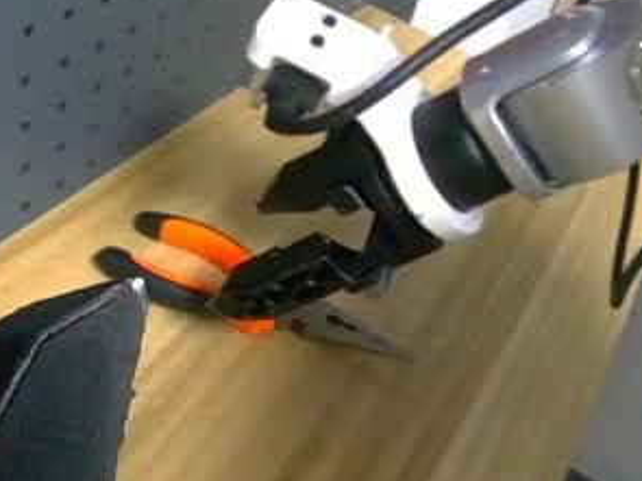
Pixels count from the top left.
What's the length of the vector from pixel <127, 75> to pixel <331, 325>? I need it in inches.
6.7 inches

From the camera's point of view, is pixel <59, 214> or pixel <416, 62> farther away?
pixel <59, 214>

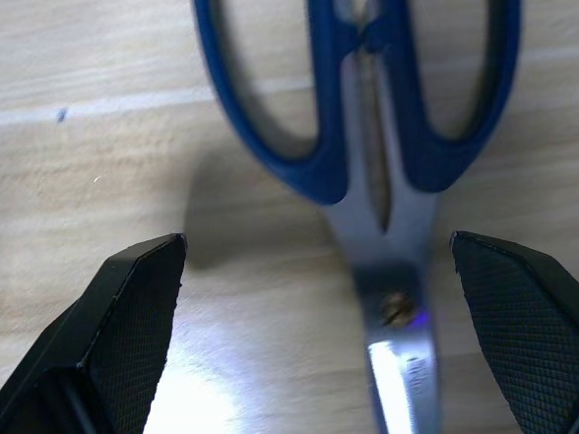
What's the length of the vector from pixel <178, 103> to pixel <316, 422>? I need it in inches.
3.8 inches

